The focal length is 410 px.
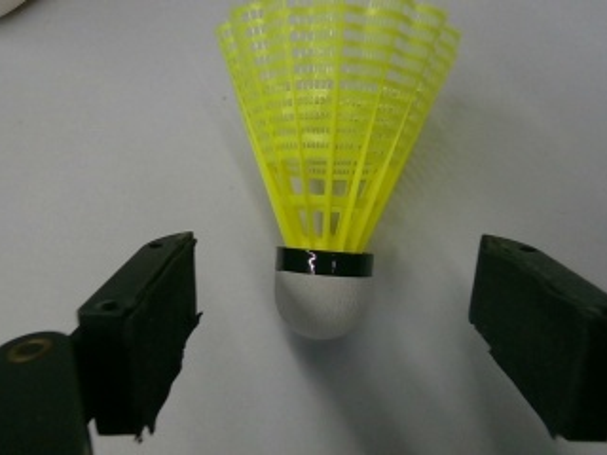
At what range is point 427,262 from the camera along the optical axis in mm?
119

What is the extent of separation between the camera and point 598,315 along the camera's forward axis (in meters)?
0.06

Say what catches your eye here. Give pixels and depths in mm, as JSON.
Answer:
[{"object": "cork", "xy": [321, 302], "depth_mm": 105}]

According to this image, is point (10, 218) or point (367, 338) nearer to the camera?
point (367, 338)

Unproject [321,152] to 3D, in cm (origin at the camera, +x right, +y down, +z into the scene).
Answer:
(0.4, -1.8, 10.1)

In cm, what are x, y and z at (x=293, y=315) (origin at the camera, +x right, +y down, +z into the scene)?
(-0.3, 2.3, 10.9)

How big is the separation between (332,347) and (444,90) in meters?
0.09

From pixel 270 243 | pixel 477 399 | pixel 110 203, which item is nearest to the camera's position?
pixel 477 399

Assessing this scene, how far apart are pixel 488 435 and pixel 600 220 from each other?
0.06 meters

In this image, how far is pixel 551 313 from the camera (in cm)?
6.9

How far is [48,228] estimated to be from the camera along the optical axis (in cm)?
16.2

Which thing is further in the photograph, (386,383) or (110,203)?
(110,203)

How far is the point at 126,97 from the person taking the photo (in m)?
0.17

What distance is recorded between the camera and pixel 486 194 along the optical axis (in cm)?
12.1

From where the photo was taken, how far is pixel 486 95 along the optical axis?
13.1 centimetres

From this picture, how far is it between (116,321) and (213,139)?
0.10 metres

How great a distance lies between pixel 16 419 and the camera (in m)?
0.05

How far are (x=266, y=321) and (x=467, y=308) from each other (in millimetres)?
58
